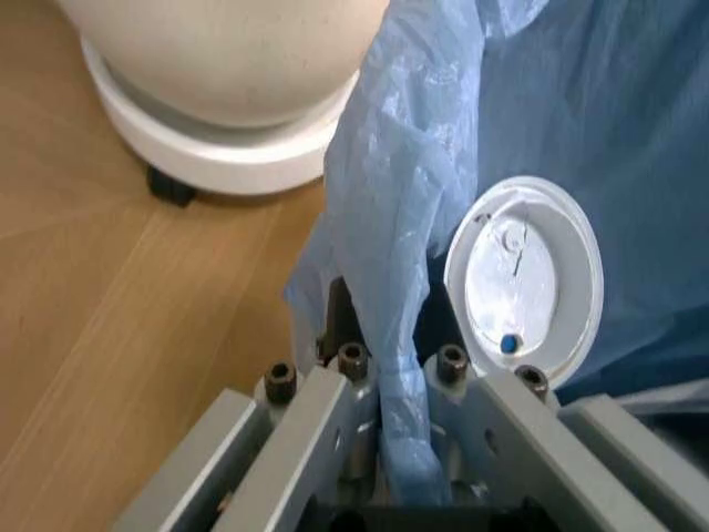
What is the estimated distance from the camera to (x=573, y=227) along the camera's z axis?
0.632ft

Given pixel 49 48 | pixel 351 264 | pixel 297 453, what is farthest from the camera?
pixel 49 48

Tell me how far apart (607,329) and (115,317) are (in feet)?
1.551

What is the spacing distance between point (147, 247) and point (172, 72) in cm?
20.2

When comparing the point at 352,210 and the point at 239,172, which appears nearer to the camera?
the point at 352,210

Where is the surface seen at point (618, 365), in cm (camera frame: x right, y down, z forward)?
(14.6, 4.0, 19.4)

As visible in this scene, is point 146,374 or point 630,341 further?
point 146,374

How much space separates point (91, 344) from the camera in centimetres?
40.3

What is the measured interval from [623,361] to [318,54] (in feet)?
0.951

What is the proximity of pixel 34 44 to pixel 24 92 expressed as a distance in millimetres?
72

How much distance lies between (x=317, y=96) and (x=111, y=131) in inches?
12.86

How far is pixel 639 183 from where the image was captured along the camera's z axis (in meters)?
0.181

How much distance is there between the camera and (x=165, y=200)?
1.566 feet

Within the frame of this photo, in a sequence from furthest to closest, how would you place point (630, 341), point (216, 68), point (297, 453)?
point (216, 68) → point (630, 341) → point (297, 453)

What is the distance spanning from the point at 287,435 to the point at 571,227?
183 millimetres

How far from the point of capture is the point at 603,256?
19.6cm

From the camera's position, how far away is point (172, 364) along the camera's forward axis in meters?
0.412

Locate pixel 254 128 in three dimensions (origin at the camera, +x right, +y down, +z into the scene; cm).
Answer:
(-10.9, -11.6, 40.2)

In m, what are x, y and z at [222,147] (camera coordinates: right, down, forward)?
(-0.143, -0.098, 0.396)

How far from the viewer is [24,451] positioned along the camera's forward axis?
36.0 centimetres

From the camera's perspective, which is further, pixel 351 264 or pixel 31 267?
pixel 31 267

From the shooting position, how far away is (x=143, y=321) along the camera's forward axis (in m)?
0.422

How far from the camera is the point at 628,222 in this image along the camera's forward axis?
0.616 ft
